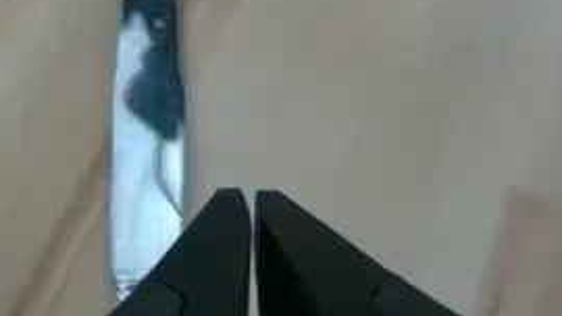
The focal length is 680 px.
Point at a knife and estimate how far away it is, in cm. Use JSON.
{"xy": [148, 75], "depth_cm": 18.1}
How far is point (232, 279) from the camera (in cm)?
7.3
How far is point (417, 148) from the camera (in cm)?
18.0
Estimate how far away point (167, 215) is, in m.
0.17
